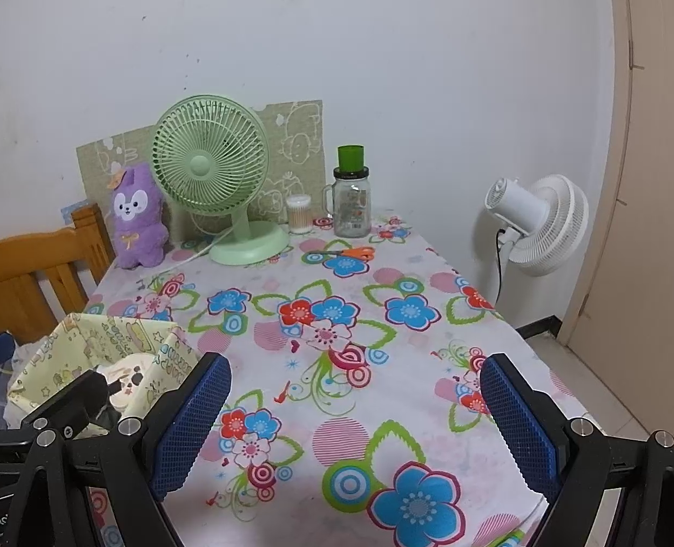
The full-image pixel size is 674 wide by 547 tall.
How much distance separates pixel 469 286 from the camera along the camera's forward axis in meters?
0.517

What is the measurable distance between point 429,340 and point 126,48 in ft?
2.678

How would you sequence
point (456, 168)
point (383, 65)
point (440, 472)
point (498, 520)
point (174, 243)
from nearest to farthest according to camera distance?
point (498, 520)
point (440, 472)
point (383, 65)
point (174, 243)
point (456, 168)

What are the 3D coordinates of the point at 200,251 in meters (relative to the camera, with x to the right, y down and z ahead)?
(-0.289, -0.045, 0.659)

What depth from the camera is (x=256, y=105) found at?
636 millimetres

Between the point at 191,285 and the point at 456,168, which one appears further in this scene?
the point at 456,168

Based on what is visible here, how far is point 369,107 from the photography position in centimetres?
69.0

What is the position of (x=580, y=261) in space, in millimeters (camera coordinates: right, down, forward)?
(1009, -43, 1112)

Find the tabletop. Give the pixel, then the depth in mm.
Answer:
[410, 440], 297 mm

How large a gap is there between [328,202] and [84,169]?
24.15 inches

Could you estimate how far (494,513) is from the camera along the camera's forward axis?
0.700 feet

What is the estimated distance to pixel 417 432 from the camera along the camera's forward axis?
0.998 ft

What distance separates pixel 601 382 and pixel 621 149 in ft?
3.148

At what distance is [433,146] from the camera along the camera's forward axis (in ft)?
2.531

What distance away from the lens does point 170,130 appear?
1.490 ft

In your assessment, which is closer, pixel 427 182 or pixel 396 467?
pixel 396 467

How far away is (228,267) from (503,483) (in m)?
0.560

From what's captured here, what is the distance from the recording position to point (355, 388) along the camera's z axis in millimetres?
362
